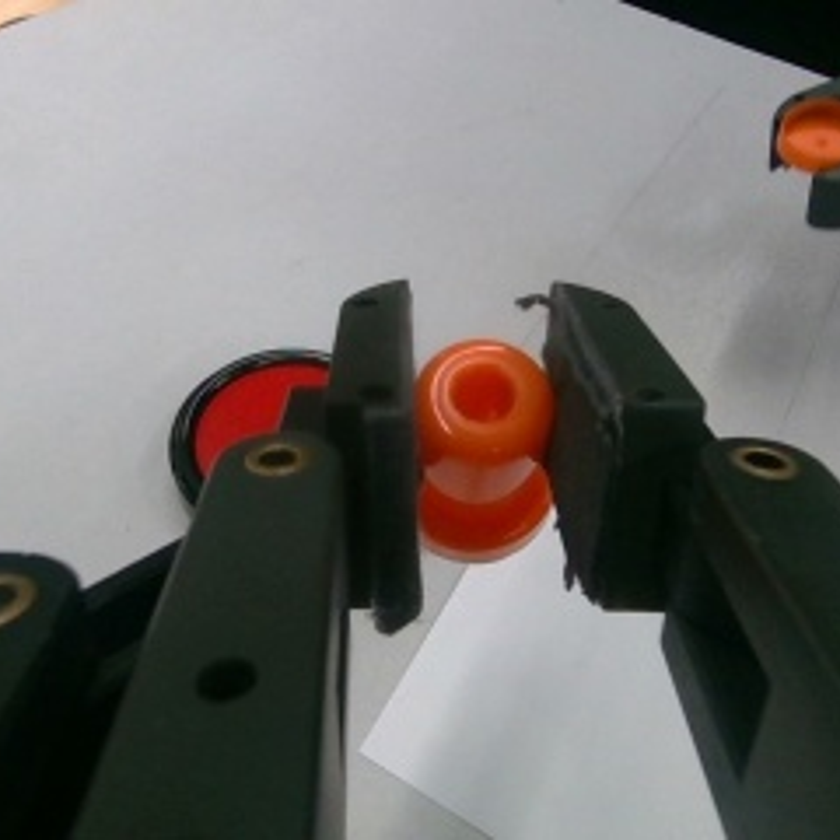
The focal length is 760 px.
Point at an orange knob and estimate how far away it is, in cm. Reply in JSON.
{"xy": [481, 383], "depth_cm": 10.4}
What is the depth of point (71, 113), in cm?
32.0
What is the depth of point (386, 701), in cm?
18.7
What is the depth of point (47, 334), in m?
0.244
